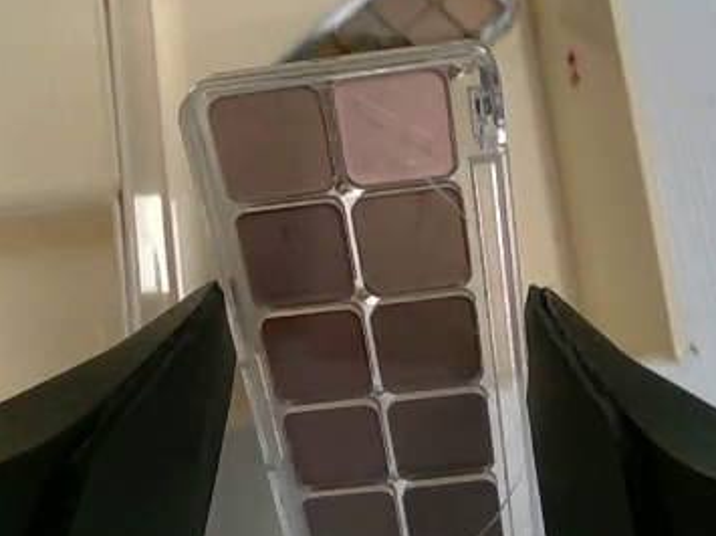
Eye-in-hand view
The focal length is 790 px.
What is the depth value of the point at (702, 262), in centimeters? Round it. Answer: 32 centimeters
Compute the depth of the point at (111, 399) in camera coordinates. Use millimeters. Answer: 94 millimeters
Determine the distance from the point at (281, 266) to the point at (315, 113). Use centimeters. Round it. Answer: 3 centimeters
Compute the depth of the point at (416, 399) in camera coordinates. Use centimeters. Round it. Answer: 15 centimeters
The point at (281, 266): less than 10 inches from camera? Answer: Yes
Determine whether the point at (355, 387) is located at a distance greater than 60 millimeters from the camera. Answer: Yes
